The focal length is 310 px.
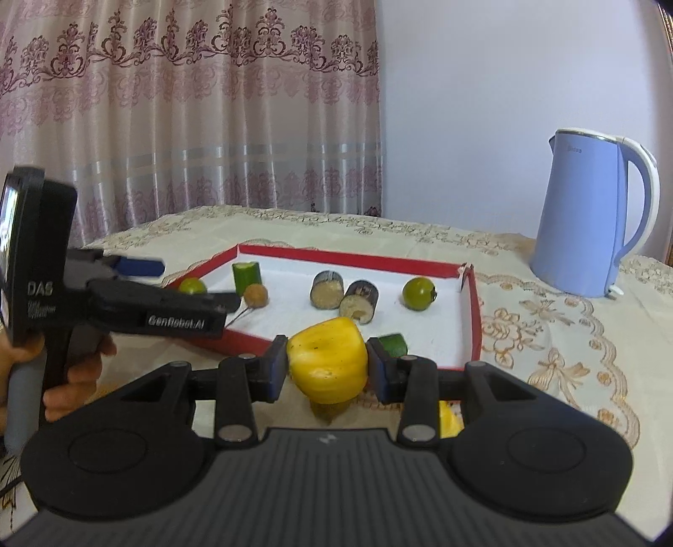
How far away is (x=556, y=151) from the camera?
1.130 feet

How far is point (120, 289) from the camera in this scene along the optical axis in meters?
0.15

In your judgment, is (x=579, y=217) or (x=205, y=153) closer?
(x=579, y=217)

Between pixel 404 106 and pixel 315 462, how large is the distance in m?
1.41

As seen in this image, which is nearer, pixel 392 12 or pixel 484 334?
pixel 484 334

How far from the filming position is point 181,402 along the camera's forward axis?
0.226 ft

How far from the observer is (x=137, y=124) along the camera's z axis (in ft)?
2.62

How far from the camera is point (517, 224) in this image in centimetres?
100.6

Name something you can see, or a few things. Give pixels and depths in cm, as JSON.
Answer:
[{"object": "blue kettle", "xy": [589, 219], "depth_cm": 31.0}, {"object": "tray", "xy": [473, 320], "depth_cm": 25.8}]

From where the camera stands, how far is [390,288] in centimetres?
37.2

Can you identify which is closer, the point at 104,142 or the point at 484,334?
the point at 484,334

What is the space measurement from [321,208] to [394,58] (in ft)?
2.54

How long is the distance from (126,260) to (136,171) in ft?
2.62

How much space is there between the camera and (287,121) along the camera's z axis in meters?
1.09

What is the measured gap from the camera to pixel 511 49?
30.11 inches

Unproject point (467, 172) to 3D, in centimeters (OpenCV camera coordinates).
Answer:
(54.9, -36.6, 109.8)

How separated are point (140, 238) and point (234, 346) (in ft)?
1.70

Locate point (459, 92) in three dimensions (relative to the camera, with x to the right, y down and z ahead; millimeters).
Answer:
(513, -673, 1004)
